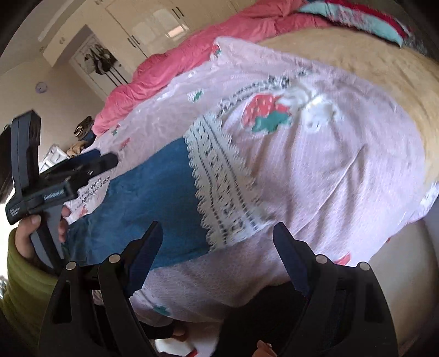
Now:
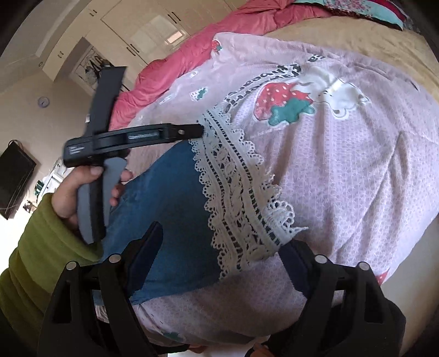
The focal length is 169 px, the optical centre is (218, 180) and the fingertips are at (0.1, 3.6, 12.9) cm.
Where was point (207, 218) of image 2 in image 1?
[197, 204]
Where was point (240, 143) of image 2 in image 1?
[227, 147]
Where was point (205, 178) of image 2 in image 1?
[197, 173]
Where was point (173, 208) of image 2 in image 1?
[168, 196]
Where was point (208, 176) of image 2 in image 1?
[199, 171]
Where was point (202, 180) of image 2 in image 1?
[194, 175]
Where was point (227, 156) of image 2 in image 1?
[216, 157]
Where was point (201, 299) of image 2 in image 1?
[189, 270]
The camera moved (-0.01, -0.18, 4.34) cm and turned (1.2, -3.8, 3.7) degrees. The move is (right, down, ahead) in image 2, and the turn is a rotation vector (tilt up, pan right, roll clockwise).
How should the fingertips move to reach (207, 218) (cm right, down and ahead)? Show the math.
In image 1: (197, 204)
Lens distortion: small
Without the rotation = (197, 204) rotated by (-1.2, 3.8, -3.7) degrees = (210, 208)
Parallax in y = 208 − 218 = -10 px
Pixels from centre = 208 − 180 = 28 px
Depth = (focal length × move down − pixels from centre × move ahead) ÷ parallax = (169 × (-0.18) − 28 × 4.34) ÷ (-10) = (-30.42 − 121.52) ÷ (-10) = -151.94 ÷ (-10) = 15.2 cm
Right of the camera = (x − centre x) × depth ÷ focal length = (207 − 218) × 15.2 ÷ 169 = -1.0 cm
Down from the camera = (y − centre y) × depth ÷ focal length = (218 − 180) × 15.2 ÷ 169 = 3.4 cm
Offset = (right, down, depth) − fingertips = (-1.0, 3.4, 15.2) − (0.1, 3.6, 12.9) = (-1.1, -0.2, 2.3) cm
Between the fingers? no
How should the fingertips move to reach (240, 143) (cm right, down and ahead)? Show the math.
In image 1: (227, 147)
Lens distortion: small
Without the rotation = (227, 147) rotated by (-1.2, 3.8, -3.7) degrees = (236, 150)
Parallax in y = 150 − 143 = 7 px, too small to triangulate
Depth ≈ 17.0 cm
Right of the camera = (x − centre x) × depth ÷ focal length = (240 − 218) × 17.0 ÷ 169 = 2.2 cm
Down from the camera = (y − centre y) × depth ÷ focal length = (143 − 180) × 17.0 ÷ 169 = -3.7 cm
Offset = (right, down, depth) − fingertips = (2.2, -3.7, 17.0) − (0.1, 3.6, 12.9) = (2.1, -7.3, 4.1) cm
Between the fingers? no
